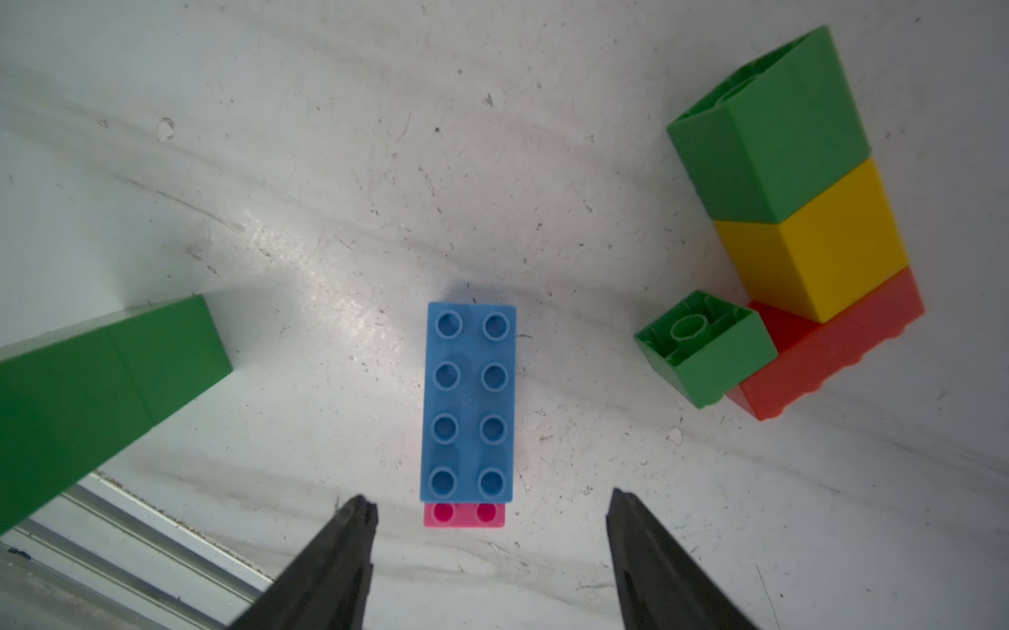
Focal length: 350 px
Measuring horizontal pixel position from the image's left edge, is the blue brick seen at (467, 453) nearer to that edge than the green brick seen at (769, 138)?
yes
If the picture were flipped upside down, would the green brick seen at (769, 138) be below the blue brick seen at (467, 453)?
yes
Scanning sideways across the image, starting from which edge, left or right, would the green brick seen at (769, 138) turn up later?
left
